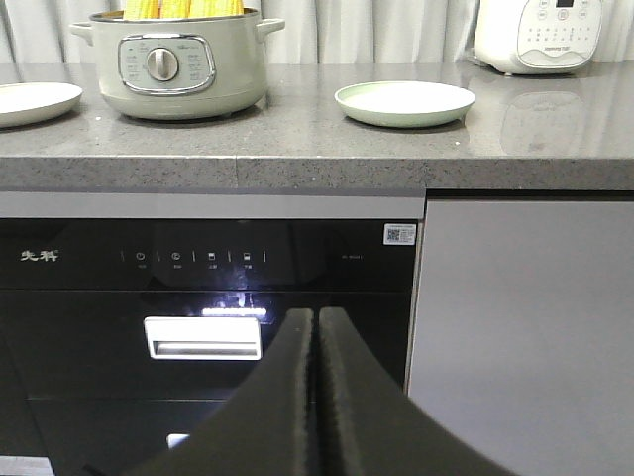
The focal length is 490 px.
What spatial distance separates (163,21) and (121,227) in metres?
0.266

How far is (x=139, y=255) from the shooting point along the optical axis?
655 mm

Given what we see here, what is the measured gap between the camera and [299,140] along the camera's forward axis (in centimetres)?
62.3

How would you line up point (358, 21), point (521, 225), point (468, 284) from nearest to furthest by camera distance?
point (521, 225) < point (468, 284) < point (358, 21)

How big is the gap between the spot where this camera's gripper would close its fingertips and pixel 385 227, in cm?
51.0

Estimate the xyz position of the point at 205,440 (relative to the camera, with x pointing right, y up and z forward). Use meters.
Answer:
(-0.015, -0.029, 0.065)

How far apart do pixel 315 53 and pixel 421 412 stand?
1.136m

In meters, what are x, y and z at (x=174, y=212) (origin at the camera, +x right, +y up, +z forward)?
(-0.179, 0.013, 0.623)

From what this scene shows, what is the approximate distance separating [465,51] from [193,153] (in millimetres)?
770

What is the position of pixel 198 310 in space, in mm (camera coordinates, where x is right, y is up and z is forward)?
(-167, -124, 696)

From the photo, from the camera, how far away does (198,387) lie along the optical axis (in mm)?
764

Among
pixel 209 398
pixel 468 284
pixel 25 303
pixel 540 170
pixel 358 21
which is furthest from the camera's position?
pixel 358 21

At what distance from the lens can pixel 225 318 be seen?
2.295 feet

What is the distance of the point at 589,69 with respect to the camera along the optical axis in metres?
1.020

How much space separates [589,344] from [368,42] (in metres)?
0.764

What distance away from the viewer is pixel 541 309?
665mm

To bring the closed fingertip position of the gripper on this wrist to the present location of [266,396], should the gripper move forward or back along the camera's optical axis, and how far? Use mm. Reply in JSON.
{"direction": "back", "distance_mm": 42}

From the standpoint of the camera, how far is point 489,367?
717 millimetres

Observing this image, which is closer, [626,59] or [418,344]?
[418,344]

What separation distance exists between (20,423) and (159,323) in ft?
1.106

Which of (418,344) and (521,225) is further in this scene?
(418,344)

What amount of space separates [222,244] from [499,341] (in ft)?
1.338

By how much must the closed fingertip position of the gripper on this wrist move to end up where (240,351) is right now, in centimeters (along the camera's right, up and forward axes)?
(-11.3, -16.0, 60.7)

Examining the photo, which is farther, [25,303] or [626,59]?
[626,59]

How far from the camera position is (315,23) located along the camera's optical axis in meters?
1.102

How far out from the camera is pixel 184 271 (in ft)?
2.182

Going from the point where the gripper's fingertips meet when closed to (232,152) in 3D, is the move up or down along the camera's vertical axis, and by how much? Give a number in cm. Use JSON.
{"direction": "up", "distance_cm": 11.5}
